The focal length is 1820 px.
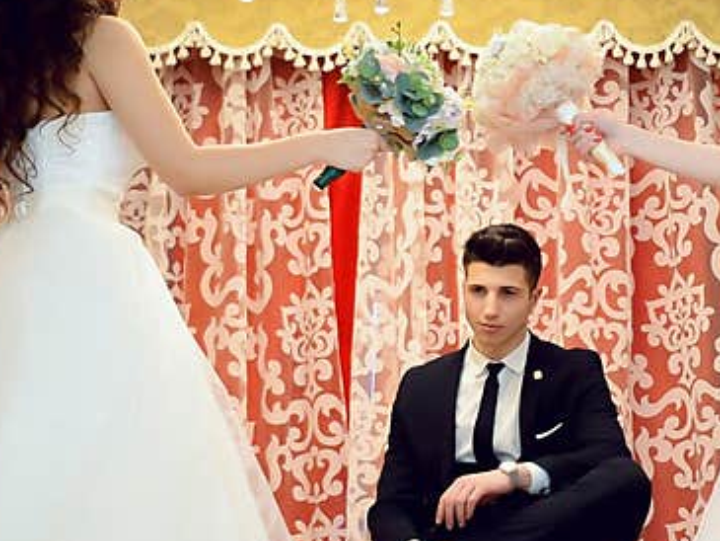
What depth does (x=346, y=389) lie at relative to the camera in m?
5.93

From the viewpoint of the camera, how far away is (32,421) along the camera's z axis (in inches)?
123

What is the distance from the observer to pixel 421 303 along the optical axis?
19.3 feet

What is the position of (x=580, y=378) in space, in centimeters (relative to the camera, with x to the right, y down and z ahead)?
(59, 29, 482)

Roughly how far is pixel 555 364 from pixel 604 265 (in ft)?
3.51

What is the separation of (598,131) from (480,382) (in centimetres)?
119

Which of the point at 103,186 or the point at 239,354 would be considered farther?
the point at 239,354

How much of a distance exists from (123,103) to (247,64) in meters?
2.62

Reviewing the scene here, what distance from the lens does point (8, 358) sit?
3.18 m

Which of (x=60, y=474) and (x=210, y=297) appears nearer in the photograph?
(x=60, y=474)

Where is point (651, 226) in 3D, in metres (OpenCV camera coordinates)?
(0.96, -0.15, 5.96)

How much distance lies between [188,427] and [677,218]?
10.1 feet

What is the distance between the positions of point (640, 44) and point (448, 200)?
820 mm

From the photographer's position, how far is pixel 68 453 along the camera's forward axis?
10.2 ft

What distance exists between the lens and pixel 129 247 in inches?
134

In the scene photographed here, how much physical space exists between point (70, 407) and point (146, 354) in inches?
6.9

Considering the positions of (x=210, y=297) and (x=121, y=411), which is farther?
(x=210, y=297)

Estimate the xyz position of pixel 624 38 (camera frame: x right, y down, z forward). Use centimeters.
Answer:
(87, -77, 603)

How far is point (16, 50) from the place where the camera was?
11.4 feet

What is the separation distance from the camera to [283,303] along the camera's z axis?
5962 mm

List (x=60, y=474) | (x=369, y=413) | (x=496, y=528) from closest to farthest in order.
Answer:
(x=60, y=474)
(x=496, y=528)
(x=369, y=413)

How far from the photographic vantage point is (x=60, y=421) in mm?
3132

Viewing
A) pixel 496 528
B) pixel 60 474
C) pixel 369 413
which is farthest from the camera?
pixel 369 413
